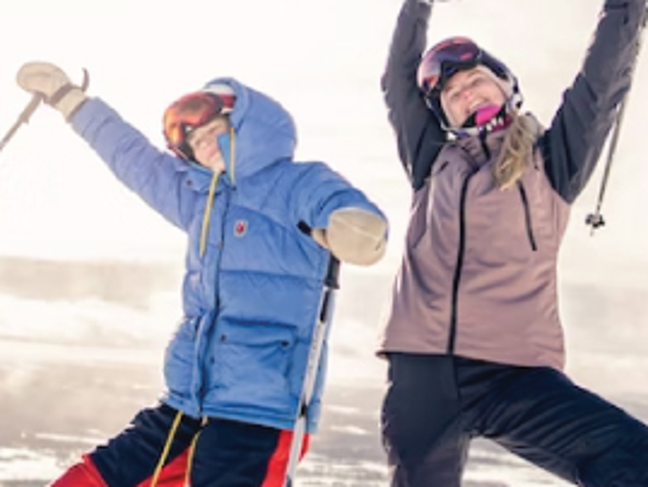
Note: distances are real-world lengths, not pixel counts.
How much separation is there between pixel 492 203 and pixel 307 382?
995mm

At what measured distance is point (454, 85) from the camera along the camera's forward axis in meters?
4.33

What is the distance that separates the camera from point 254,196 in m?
4.56

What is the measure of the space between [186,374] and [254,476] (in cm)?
52

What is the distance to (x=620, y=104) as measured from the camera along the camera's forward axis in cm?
417

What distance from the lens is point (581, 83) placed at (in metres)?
4.08

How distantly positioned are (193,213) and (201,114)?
1.42 ft

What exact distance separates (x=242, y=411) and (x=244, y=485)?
295mm

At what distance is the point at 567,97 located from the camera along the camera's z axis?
13.6ft

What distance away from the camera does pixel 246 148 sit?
460 centimetres

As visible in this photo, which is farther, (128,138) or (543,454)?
(128,138)

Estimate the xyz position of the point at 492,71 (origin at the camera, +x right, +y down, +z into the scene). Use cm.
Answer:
(67, -68, 436)

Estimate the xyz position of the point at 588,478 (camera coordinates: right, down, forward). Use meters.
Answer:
(0.89, 0.79, 3.68)

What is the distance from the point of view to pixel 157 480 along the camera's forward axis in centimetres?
440

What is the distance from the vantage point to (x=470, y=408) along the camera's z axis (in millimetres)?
3948

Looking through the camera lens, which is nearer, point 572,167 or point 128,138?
point 572,167

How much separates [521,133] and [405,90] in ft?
1.80

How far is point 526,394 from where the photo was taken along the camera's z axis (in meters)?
3.83

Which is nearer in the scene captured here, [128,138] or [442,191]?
[442,191]

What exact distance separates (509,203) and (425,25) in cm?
94

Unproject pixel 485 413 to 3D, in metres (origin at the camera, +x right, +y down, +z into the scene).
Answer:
(0.58, 0.61, 3.91)
